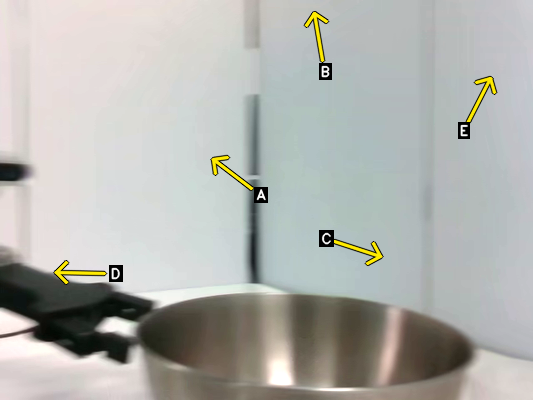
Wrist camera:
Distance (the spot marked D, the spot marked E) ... 0.707 meters
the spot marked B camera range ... 0.849 meters
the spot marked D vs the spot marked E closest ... The spot marked E
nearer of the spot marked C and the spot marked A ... The spot marked C
